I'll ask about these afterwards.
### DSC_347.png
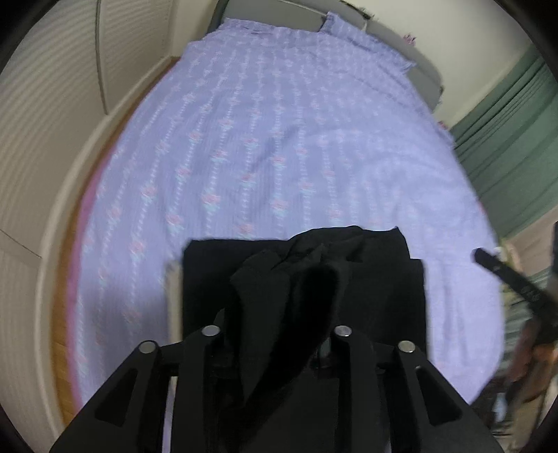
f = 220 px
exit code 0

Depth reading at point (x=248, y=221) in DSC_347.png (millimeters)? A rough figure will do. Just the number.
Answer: 293
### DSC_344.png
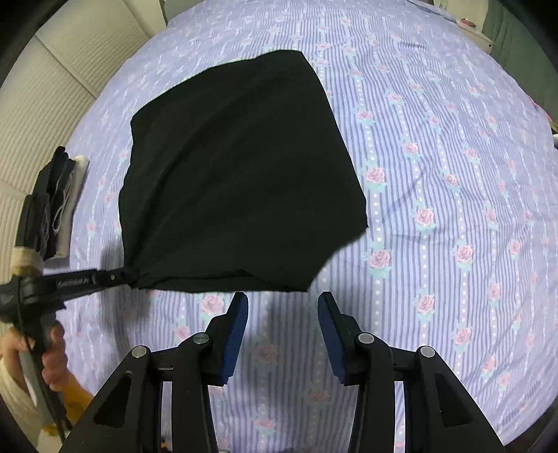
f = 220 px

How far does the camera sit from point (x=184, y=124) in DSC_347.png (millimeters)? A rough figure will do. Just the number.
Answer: 325
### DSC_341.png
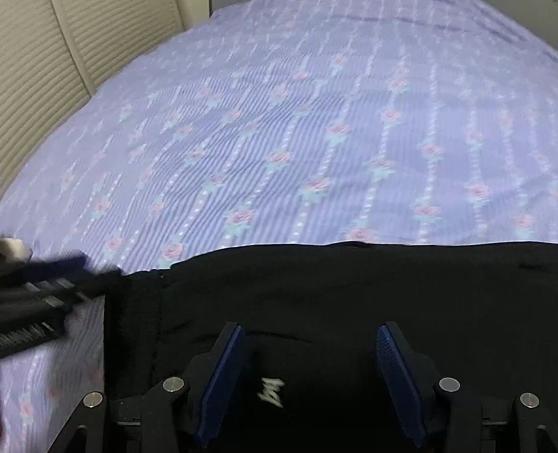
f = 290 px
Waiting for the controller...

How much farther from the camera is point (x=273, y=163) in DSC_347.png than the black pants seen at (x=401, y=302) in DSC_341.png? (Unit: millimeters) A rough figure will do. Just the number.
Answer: 177
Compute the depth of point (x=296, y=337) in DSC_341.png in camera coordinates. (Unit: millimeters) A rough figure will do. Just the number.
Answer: 160
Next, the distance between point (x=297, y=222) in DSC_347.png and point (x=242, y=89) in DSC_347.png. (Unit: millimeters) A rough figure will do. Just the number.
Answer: 364
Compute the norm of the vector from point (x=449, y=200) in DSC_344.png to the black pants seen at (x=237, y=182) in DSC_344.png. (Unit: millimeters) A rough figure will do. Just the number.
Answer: 203
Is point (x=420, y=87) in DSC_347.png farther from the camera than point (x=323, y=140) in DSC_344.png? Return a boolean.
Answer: true
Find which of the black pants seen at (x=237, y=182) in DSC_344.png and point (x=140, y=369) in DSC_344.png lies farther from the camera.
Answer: black pants seen at (x=237, y=182) in DSC_344.png
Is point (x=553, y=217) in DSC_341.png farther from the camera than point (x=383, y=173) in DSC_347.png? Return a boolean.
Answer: false
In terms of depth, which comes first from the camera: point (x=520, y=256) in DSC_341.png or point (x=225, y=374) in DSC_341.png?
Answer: point (x=225, y=374) in DSC_341.png
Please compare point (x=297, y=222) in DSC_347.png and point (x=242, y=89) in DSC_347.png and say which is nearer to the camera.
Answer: point (x=297, y=222) in DSC_347.png
